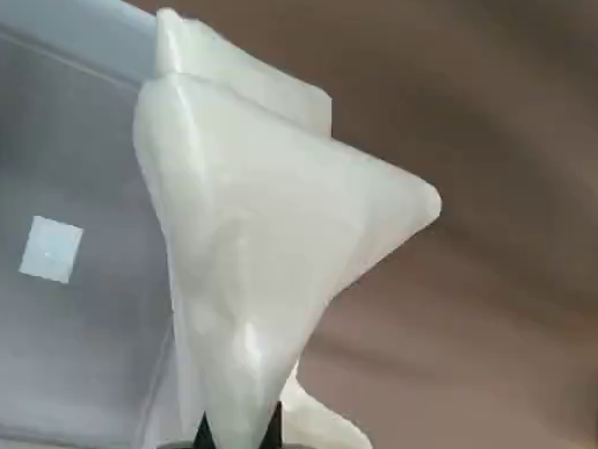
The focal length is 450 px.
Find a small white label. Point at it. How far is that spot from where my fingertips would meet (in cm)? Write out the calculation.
Where the fingertips would meet: at (245, 424), depth ≈ 15.6 cm
Small white label: at (51, 248), depth ≈ 34.7 cm
Ahead = object depth - fingertip depth = 34.7 - 15.6 = 19.1 cm
Right of the fingertips ≈ -16.1 cm
Down from the fingertips ≈ -7.3 cm
Straight-line distance = sqrt(ahead^2 + right^2 + down^2) = sqrt(19.1^2 + (-16.1)^2 + (-7.3)^2) = 26.0 cm
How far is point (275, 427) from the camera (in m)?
0.13
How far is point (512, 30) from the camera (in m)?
0.46
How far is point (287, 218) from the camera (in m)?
0.14
